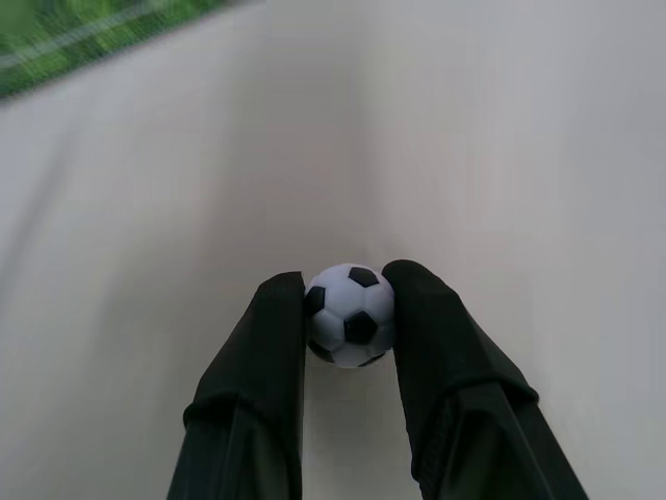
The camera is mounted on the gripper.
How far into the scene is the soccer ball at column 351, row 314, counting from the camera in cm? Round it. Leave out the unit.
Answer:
8
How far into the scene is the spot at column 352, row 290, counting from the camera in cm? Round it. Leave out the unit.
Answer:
9
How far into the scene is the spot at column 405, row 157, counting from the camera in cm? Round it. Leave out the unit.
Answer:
13
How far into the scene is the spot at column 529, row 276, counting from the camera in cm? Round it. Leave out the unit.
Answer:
11
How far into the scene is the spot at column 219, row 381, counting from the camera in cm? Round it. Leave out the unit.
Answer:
6
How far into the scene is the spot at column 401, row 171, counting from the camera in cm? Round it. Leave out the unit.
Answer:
13
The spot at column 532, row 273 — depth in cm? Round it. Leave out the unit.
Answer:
11
